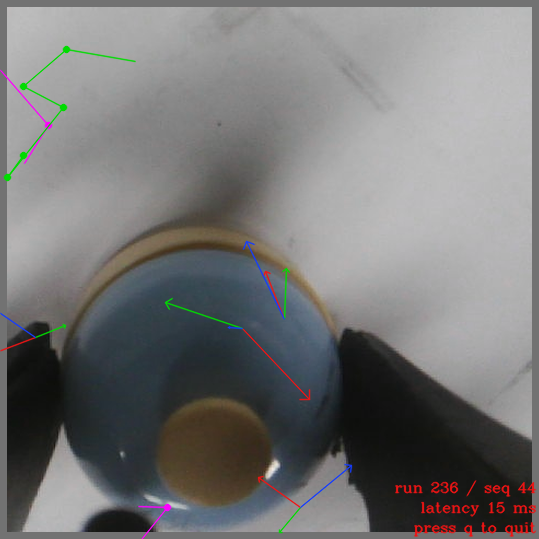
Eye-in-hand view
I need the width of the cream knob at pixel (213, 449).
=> 2.0cm
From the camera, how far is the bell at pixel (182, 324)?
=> 9.8cm
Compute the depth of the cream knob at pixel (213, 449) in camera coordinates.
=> 9.3cm
